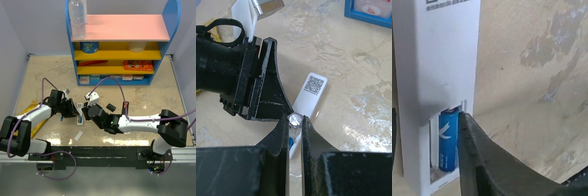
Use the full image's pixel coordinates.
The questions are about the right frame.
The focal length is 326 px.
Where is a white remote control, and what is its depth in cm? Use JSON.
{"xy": [439, 28], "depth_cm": 13.3}
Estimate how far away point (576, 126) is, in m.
0.32
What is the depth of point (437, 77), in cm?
14.4
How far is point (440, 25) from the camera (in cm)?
13.3
